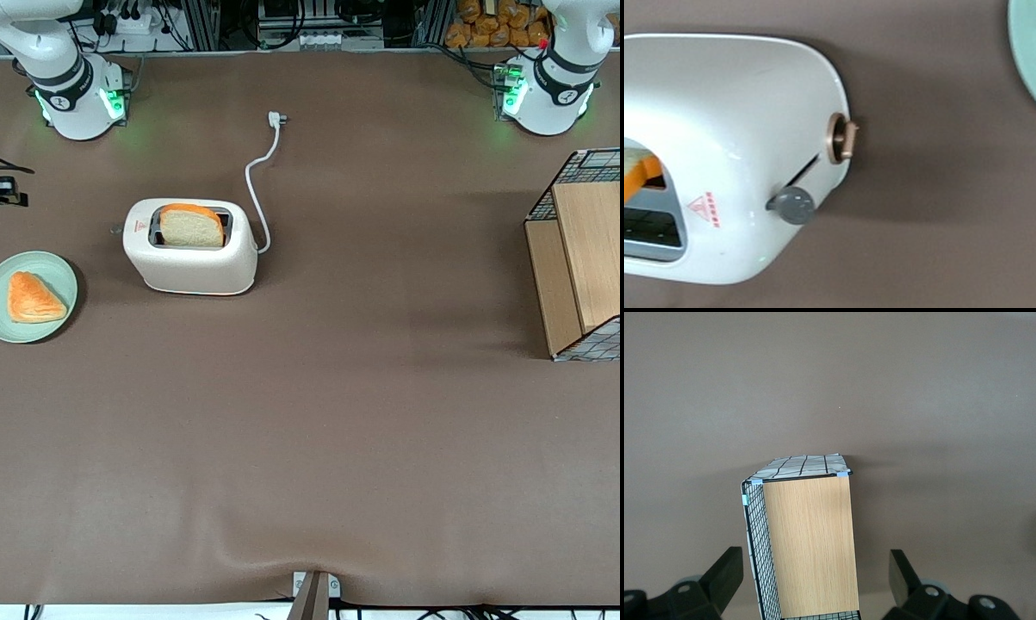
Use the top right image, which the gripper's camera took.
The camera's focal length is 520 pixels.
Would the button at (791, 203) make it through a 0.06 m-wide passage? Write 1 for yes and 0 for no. 1
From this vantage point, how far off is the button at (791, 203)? The depth is 30.1 cm.
